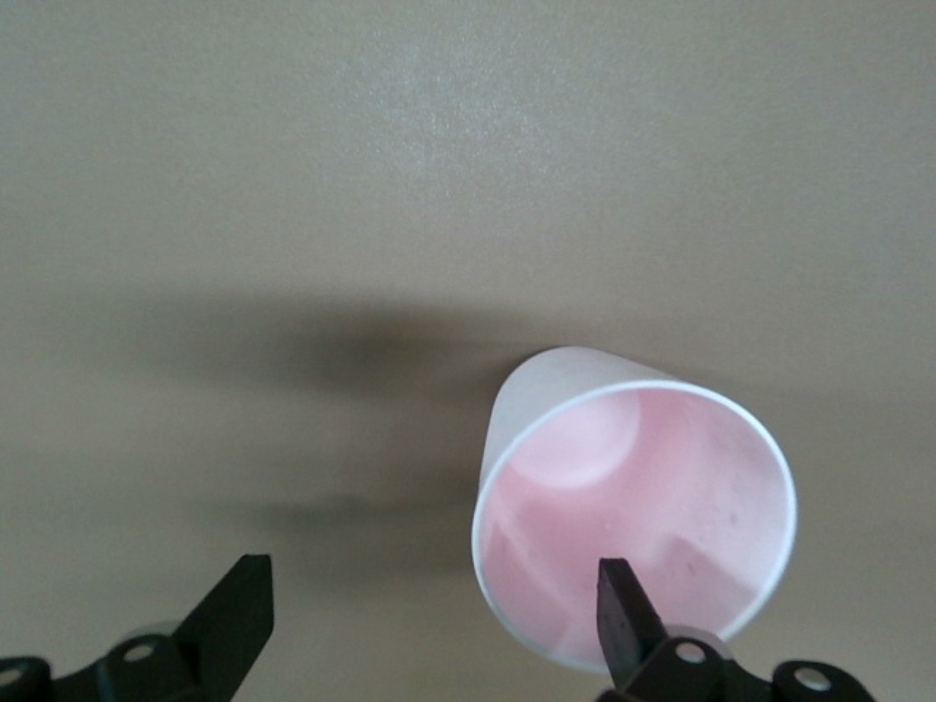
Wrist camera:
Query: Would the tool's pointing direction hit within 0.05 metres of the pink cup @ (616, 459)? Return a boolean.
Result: False
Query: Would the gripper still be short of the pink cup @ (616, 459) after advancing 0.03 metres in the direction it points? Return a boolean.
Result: True
